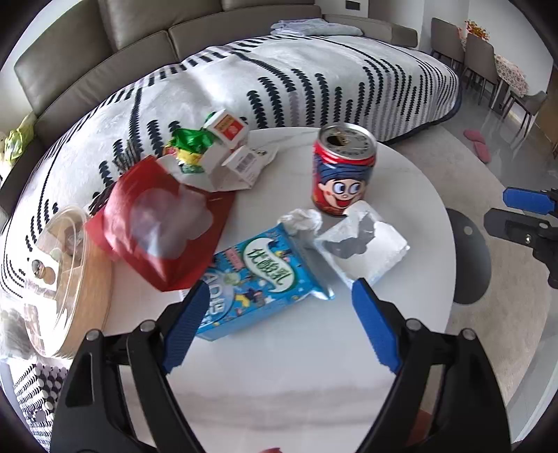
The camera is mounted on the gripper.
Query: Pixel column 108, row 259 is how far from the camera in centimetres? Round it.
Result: 22 centimetres
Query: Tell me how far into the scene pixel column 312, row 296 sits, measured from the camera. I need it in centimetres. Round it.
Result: 20 centimetres
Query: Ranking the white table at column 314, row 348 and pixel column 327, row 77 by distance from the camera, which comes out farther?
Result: Pixel column 327, row 77
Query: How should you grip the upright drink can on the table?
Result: Gently around its sides, without crushing it
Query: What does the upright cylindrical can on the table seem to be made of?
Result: Thin metal, likely aluminium
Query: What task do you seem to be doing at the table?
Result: Picking up litter and empty packaging
